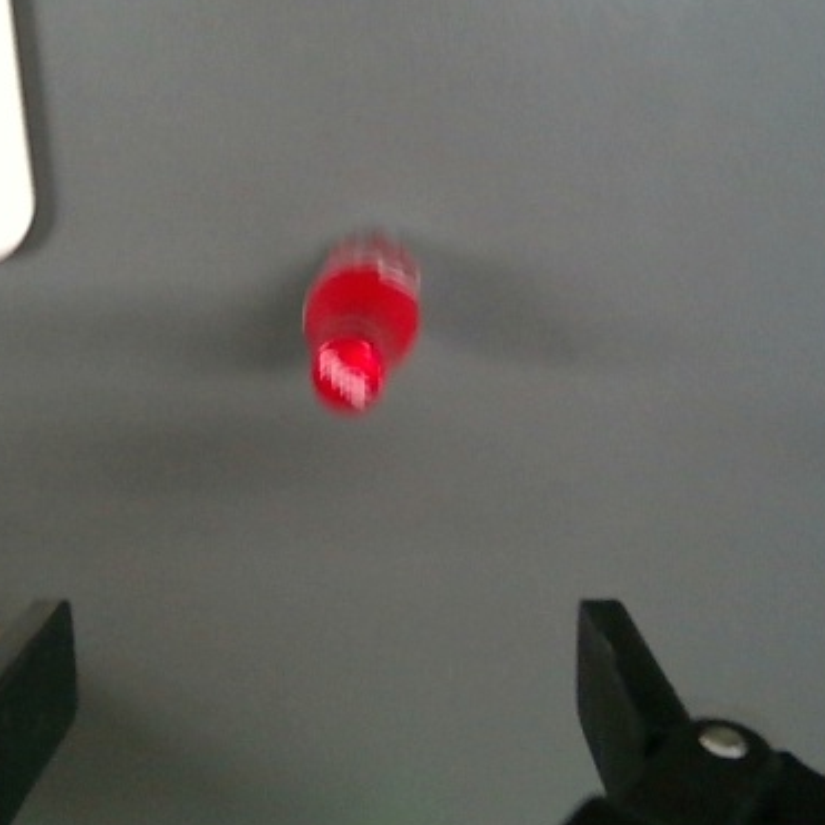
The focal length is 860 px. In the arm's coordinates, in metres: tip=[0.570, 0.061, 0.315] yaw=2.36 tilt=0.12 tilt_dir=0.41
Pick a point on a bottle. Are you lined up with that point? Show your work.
Bottle: at (363, 299)
Where the gripper would land: (366, 351)
Gap right in the image ≈ -0.004 m
Gap up in the image ≈ 0.010 m
Image right, in the arm's axes = (cos(yaw), sin(yaw)) = (cos(2.36), sin(2.36)) = (-0.710, 0.704)
Image up, in the arm's axes = (-sin(yaw), cos(yaw)) = (-0.704, -0.710)
Move = gap right × image right + gap up × image up = -0.004 × (-0.710, 0.704) + 0.010 × (-0.704, -0.710) = (-0.004, -0.010) m
Target = tip + move = (0.570, 0.061) + (-0.004, -0.010) = (0.566, 0.051) m
Length of the move = √((-0.004)² + (-0.010)²) = 0.011 m
Lined up (within 0.02 m)? 0.011 < 0.02, so yes
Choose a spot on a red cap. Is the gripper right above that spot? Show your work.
Red cap: at (348, 365)
Where the gripper would land: (366, 351)
Gap right in the image ≈ -0.007 m
Gap up in the image ≈ -0.004 m
Image right, in the arm's axes = (cos(yaw), sin(yaw)) = (cos(2.36), sin(2.36)) = (-0.710, 0.704)
Image up, in the arm's axes = (-sin(yaw), cos(yaw)) = (-0.704, -0.710)
Move = gap right × image right + gap up × image up = -0.007 × (-0.710, 0.704) + (-0.004) × (-0.704, -0.710) = (0.008, -0.002) m
Target = tip + move = (0.570, 0.061) + (0.008, -0.002) = (0.578, 0.059) m
Length of the move = √(0.008² + (-0.002)²) = 0.008 m
Lined up (within 0.02 m)? 0.008 < 0.02, so yes
